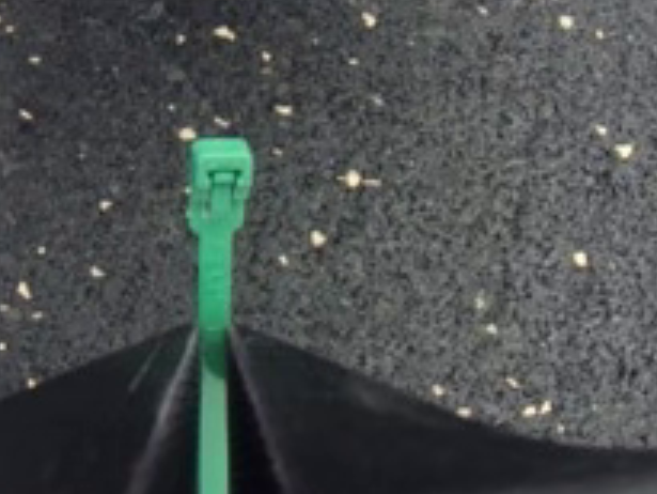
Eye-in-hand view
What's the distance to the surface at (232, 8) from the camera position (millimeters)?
Roughly 247 mm.
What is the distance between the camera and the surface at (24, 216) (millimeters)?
Roughly 234 mm.
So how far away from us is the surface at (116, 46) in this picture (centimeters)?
Roughly 25 cm.
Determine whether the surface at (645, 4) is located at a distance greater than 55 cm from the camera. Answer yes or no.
No.
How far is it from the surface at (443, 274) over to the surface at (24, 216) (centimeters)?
Roughly 14 cm.
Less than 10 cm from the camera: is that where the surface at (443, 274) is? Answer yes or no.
No.
